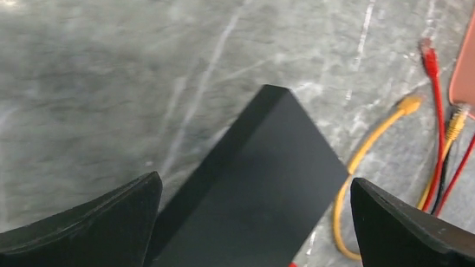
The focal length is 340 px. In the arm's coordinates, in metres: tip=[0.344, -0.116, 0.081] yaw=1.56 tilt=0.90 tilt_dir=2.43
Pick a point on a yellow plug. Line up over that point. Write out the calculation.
Yellow plug: at (410, 103)
Going straight down, the gripper lands at: (185, 150)
Error right in the picture ≈ 0.222 m
Error up in the picture ≈ 0.014 m
Picture right, in the arm's axes = (cos(yaw), sin(yaw)) = (cos(1.56), sin(1.56)) = (0.011, 1.000)
Picture up, in the arm's axes = (-sin(yaw), cos(yaw)) = (-1.000, 0.011)
Move = error right * picture right + error up * picture up = 0.222 * (0.011, 1.000) + 0.014 * (-1.000, 0.011) = (-0.012, 0.222) m
Target = tip + move = (0.344, -0.116) + (-0.012, 0.222) = (0.332, 0.106) m
Length of the move = sqrt((-0.012)^2 + 0.222^2) = 0.222 m
Already lined up (within 0.02 m)? 0.222 >= 0.02, so no
